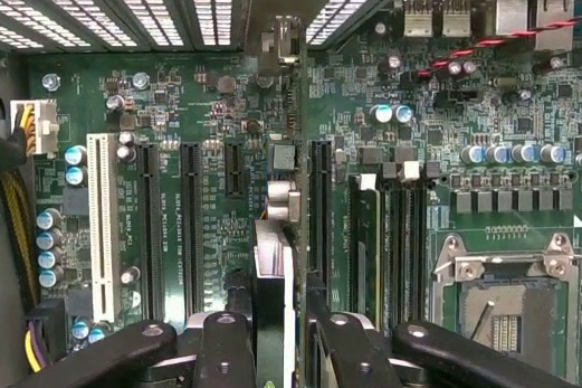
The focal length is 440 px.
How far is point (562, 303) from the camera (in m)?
0.222
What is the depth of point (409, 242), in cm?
21.5
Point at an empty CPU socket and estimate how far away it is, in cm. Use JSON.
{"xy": [501, 292], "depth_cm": 21.8}
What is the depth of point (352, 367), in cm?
8.7
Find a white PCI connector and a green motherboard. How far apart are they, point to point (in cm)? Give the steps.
White PCI connector: at (101, 220), depth ≈ 19.8 cm
Green motherboard: at (228, 131), depth ≈ 21.0 cm
Gap across the image ≈ 7.0 cm
Depth gap = 21.0 - 19.8 = 1.2 cm
Total distance = sqrt(gap across the image^2 + depth gap^2) = sqrt(7.0^2 + 1.2^2) = 7.1 cm
